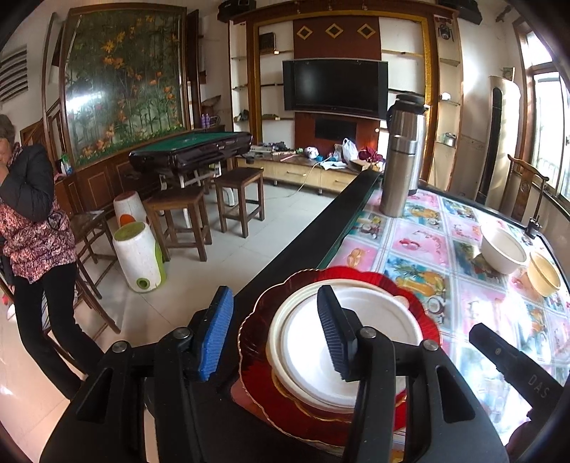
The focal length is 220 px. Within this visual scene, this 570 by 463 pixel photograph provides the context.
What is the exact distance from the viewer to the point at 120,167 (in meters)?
2.108

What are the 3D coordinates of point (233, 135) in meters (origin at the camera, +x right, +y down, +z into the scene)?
(-0.349, -0.854, 1.759)

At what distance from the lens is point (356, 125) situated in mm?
2198

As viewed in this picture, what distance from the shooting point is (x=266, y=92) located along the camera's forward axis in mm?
2549

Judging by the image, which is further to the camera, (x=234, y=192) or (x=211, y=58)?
(x=211, y=58)

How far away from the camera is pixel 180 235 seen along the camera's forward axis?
5.617 feet

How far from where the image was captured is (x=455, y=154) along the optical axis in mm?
1599

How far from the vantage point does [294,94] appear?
228.4 centimetres

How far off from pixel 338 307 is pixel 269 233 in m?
1.686

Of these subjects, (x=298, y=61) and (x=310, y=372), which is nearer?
(x=310, y=372)

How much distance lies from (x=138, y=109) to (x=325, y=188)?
8.532 ft

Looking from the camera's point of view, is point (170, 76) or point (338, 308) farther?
point (170, 76)

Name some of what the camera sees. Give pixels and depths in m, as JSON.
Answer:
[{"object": "red scalloped plate", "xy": [256, 344], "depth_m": 0.182}]

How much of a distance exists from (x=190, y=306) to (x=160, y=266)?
14.00 inches

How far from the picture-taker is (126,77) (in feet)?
5.742

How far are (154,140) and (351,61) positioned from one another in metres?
2.622

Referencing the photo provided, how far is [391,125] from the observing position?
53.5 centimetres

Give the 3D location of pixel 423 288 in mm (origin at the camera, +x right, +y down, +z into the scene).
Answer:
(232, 86, 276)
